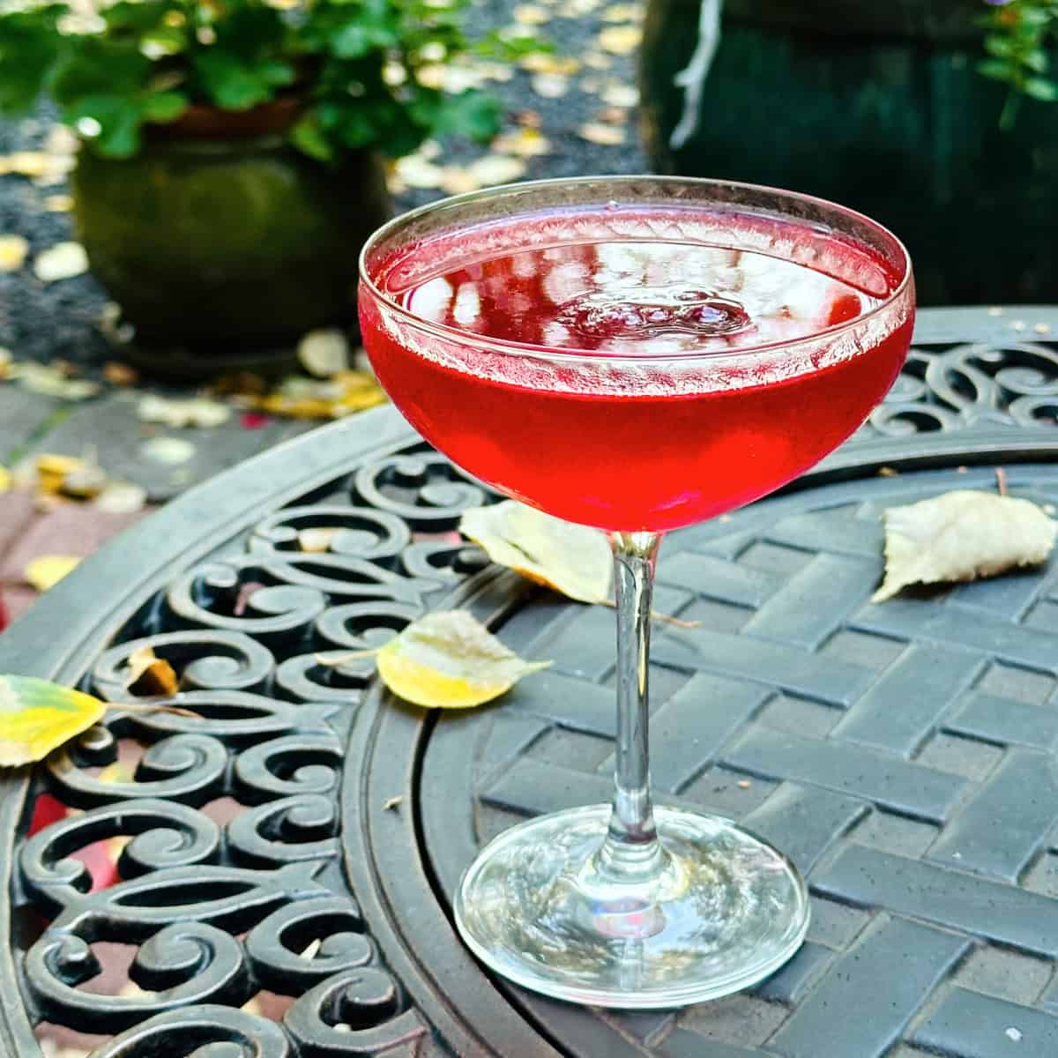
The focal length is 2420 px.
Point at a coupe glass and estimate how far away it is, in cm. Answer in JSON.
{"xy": [633, 488], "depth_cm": 42.7}
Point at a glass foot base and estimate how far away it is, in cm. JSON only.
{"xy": [633, 922], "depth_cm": 47.2}
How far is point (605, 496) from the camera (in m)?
0.431
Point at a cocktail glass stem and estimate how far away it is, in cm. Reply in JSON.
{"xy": [631, 716], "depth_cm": 46.4}
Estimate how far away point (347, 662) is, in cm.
53.6
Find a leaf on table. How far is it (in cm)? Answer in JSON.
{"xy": [450, 662], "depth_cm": 52.0}
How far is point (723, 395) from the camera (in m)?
0.411
